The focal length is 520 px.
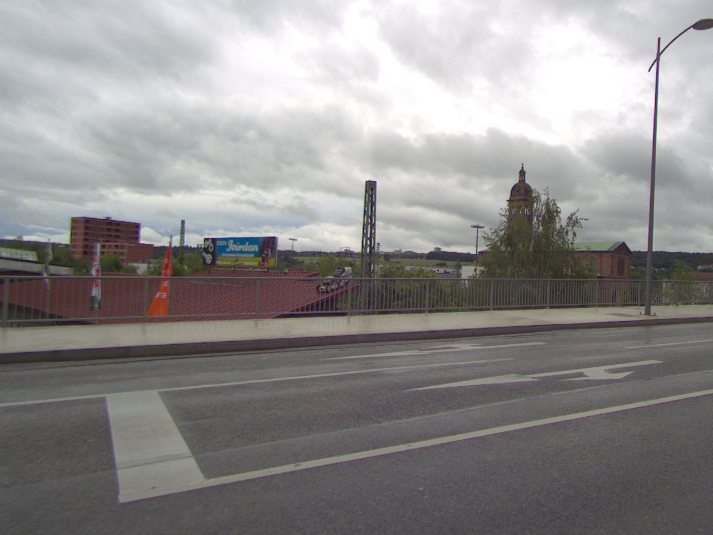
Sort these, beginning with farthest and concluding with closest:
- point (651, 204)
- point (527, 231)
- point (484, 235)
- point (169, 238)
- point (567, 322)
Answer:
point (484, 235), point (527, 231), point (169, 238), point (651, 204), point (567, 322)

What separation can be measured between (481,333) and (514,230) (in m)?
22.4

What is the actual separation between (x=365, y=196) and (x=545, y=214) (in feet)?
33.8

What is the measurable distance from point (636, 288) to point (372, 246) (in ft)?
34.8

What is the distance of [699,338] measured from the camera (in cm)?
852

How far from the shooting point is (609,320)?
11.8 meters

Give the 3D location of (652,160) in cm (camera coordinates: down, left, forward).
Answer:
(-331, -950, 1574)

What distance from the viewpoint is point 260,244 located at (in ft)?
119

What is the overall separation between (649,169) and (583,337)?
1050 cm

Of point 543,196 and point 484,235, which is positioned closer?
point 543,196

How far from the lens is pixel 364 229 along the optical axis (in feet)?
71.0

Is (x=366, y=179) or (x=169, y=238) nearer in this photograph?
(x=366, y=179)

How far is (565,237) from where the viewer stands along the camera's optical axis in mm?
25771

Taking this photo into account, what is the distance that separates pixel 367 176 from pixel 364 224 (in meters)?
2.00

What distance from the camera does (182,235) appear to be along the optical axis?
76054 millimetres

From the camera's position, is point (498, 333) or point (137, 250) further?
point (137, 250)

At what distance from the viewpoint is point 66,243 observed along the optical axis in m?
11.1

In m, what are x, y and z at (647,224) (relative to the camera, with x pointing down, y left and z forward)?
(-1.31, -9.27, 15.71)

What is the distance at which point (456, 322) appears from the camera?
32.8ft

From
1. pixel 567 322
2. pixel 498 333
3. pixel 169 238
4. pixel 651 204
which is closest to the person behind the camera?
pixel 498 333

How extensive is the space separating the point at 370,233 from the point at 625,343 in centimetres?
1535

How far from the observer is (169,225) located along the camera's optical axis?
80.4ft

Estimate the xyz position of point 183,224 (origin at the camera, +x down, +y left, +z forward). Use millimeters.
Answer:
(-5830, 24370, 75939)
